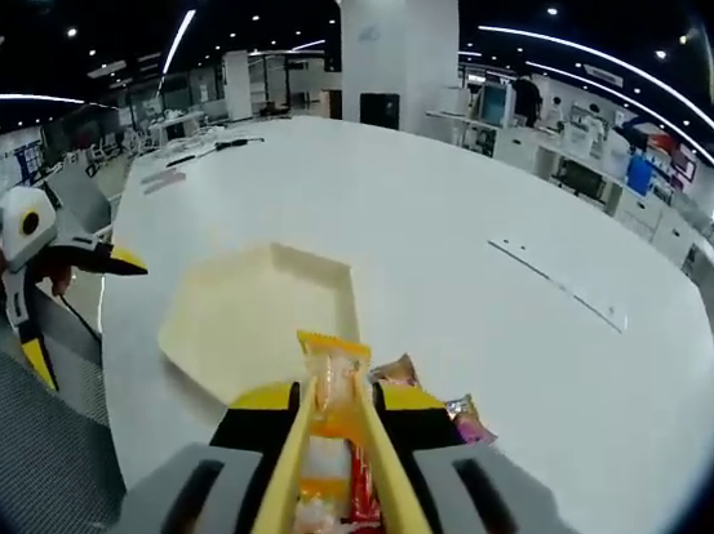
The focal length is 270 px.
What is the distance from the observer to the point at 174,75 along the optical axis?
12.969 feet

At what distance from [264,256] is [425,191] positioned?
39.7cm

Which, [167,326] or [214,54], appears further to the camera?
[214,54]

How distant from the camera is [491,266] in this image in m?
0.37

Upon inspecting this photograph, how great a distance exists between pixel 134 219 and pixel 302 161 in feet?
1.61

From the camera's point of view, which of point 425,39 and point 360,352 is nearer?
point 360,352

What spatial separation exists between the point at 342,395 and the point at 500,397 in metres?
0.19

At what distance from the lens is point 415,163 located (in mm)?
755

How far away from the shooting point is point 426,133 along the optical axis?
2.77 m

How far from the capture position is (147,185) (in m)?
0.67

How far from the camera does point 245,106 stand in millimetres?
5126

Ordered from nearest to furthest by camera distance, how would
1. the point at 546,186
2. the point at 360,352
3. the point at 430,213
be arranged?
the point at 360,352, the point at 430,213, the point at 546,186

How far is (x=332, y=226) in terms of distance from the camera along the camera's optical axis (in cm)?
44.5

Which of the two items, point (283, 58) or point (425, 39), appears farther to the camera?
point (283, 58)

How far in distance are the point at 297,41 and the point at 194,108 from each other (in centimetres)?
288.4

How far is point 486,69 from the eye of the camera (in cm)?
468.1

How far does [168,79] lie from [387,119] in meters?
5.48

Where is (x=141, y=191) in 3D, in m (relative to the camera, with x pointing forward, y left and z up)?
(0.626, 0.665, 0.236)

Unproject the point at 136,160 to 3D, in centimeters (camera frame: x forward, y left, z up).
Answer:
(104.9, 120.9, 59.3)

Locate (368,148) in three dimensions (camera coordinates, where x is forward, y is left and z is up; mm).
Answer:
(868, -44, 403)

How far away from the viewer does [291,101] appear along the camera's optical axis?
5415mm

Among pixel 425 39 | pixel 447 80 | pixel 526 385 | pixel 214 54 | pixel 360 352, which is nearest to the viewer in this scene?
pixel 360 352

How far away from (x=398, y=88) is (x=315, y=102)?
4.04m
